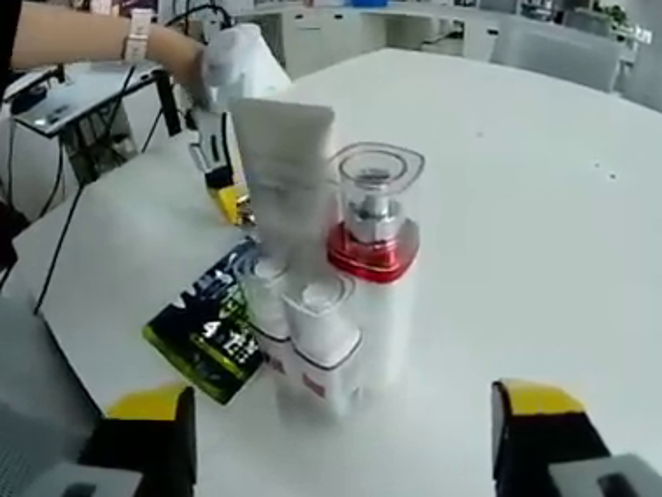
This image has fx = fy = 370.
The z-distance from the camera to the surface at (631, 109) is 65.5 cm.
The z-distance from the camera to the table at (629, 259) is 30.1 cm.
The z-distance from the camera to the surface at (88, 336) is 28.4 cm.
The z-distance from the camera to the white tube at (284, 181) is 17.0 cm.
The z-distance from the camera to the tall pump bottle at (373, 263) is 15.8 cm.
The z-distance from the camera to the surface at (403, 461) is 20.0 cm.
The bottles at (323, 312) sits 15.4 cm from the camera.
